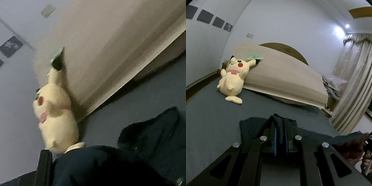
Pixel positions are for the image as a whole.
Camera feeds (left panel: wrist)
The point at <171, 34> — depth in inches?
26.1 in
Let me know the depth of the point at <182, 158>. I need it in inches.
15.4 in
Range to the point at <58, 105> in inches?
33.5 in
